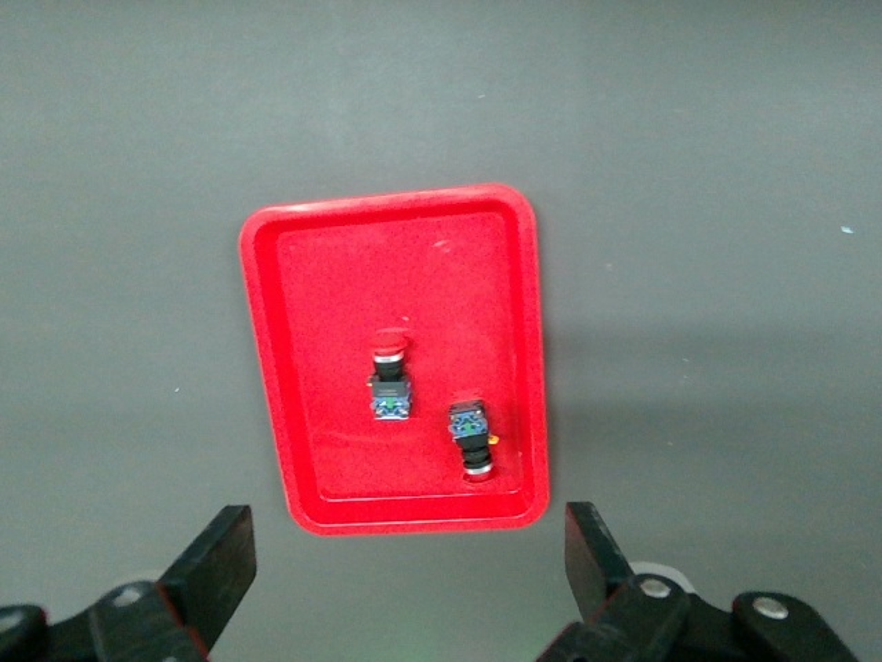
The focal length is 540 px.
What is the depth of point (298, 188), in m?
0.492
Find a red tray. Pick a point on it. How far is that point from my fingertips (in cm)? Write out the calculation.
Where the fingertips would meet: pixel (411, 539), depth ≈ 16.4 cm
Red tray: pixel (436, 268), depth ≈ 50.2 cm
Forward = object depth - fingertip depth = 50.2 - 16.4 = 33.8 cm
Right of the fingertips ≈ 0.2 cm
Down from the fingertips ≈ -12.7 cm
Total distance = sqrt(forward^2 + right^2 + down^2) = sqrt(33.8^2 + 0.2^2 + (-12.7)^2) = 36.1 cm
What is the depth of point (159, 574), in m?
0.615
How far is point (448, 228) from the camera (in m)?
0.491
